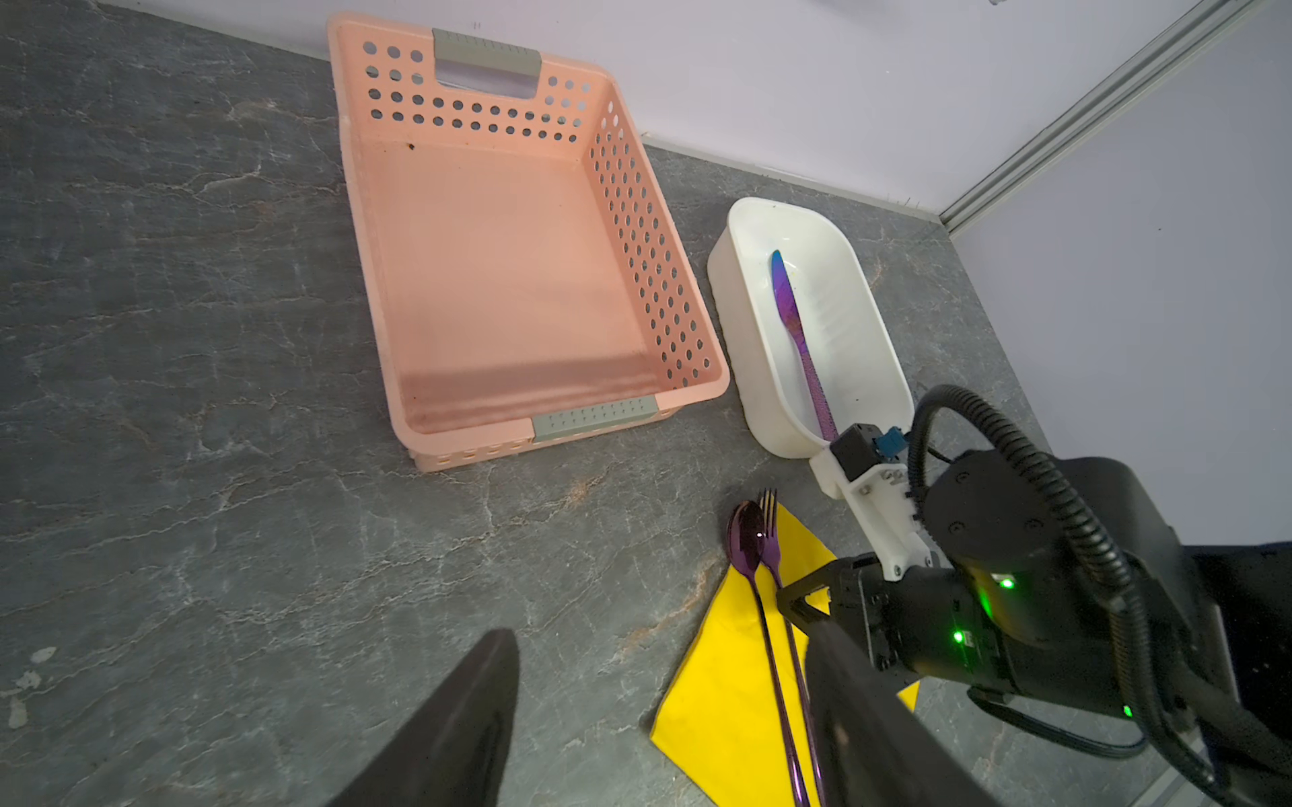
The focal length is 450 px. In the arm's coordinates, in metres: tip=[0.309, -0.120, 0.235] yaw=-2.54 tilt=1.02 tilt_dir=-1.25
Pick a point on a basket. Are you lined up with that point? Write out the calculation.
Basket: pixel (545, 329)
Where the gripper would land if it went straight down: (497, 662)
Error right in the picture ≈ 0.001 m
Error up in the picture ≈ 0.221 m
Picture right, in the arm's axes = (cos(yaw), sin(yaw)) = (cos(-2.54), sin(-2.54)) = (-0.824, -0.566)
Picture up, in the arm's axes = (-sin(yaw), cos(yaw)) = (0.566, -0.824)
Move = error right × picture right + error up × picture up = 0.001 × (-0.824, -0.566) + 0.221 × (0.566, -0.824) = (0.124, -0.183) m
Target = tip + move = (0.309, -0.120) + (0.124, -0.183) = (0.433, -0.303) m
Distance to move = √(0.124² + (-0.183)²) = 0.221 m
Lined up (within 0.02 m)? 0.221 ≥ 0.02, so no
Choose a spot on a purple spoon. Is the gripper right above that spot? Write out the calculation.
Purple spoon: pixel (747, 533)
Where the gripper would land if it went straight down: (497, 662)
Error right in the picture ≈ 0.173 m
Error up in the picture ≈ 0.081 m
Picture right, in the arm's axes = (cos(yaw), sin(yaw)) = (cos(-2.54), sin(-2.54)) = (-0.824, -0.566)
Picture up, in the arm's axes = (-sin(yaw), cos(yaw)) = (0.566, -0.824)
Move = error right × picture right + error up × picture up = 0.173 × (-0.824, -0.566) + 0.081 × (0.566, -0.824) = (-0.097, -0.165) m
Target = tip + move = (0.309, -0.120) + (-0.097, -0.165) = (0.212, -0.285) m
Distance to move = √((-0.097)² + (-0.165)²) = 0.191 m
Lined up (within 0.02 m)? 0.191 ≥ 0.02, so no
